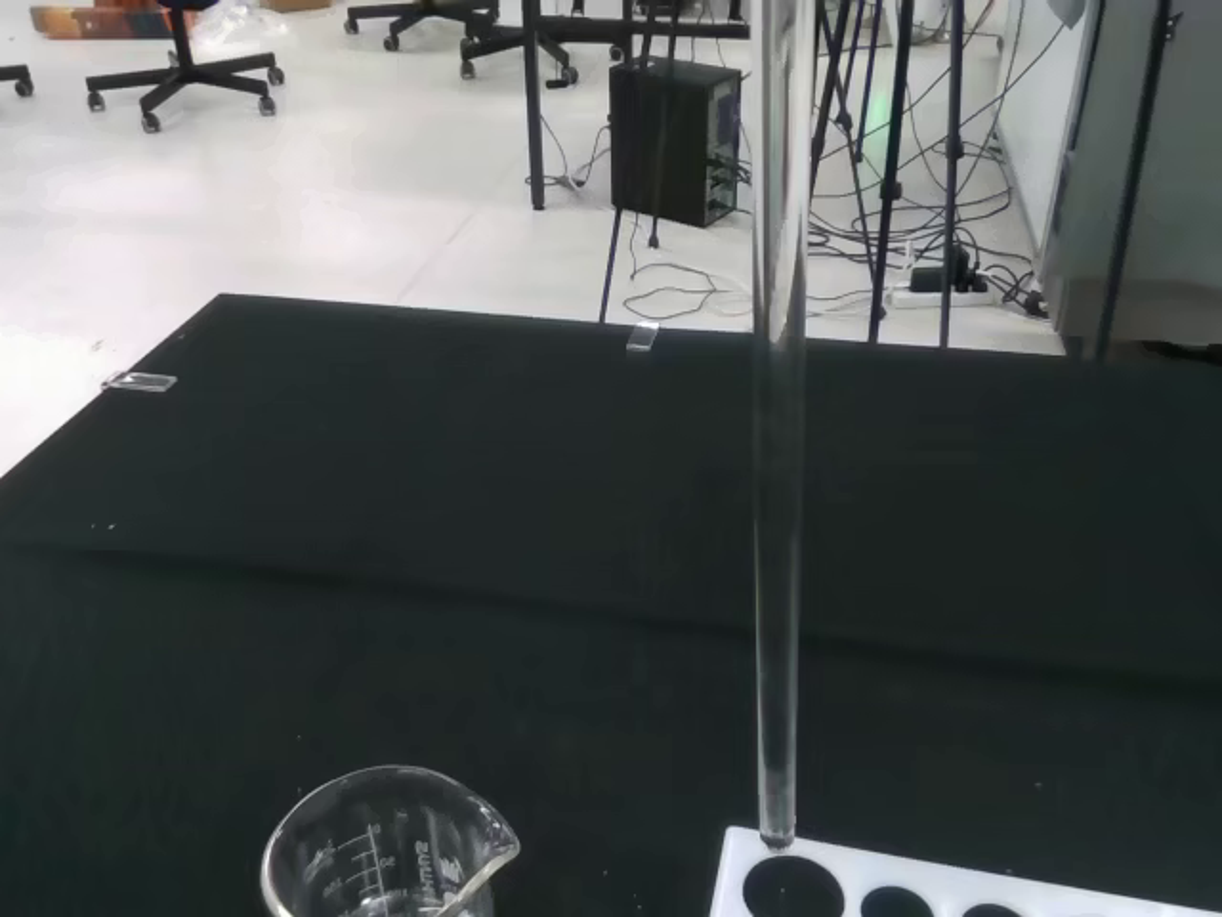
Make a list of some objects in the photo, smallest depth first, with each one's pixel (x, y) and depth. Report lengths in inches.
- glass beaker: [380, 841], 15.4 in
- black tripod: [1144, 119], 83.7 in
- black power adapter: [965, 276], 111.2 in
- black computer tower: [699, 165], 114.5 in
- black office chair: [184, 71], 152.6 in
- black office chair: [20, 75], 158.9 in

